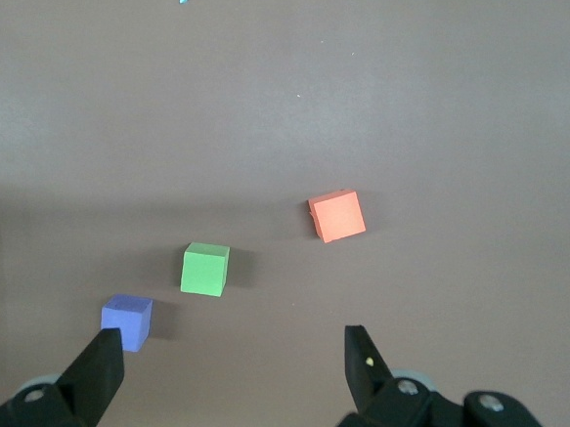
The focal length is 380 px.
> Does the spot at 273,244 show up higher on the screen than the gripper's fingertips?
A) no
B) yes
B
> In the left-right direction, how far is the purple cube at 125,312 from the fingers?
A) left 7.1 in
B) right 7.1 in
A
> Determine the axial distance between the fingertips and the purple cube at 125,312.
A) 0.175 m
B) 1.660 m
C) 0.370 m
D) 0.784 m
C
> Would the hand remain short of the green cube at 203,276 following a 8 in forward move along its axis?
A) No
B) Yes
B
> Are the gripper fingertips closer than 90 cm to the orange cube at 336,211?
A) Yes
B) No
A
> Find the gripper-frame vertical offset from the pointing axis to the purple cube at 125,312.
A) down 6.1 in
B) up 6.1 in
A
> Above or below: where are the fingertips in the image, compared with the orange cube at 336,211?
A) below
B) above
A
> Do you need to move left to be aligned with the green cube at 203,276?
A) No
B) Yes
B
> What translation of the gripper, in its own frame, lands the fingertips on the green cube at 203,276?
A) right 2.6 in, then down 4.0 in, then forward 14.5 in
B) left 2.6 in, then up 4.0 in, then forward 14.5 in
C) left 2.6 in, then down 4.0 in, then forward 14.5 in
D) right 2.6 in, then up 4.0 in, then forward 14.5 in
C
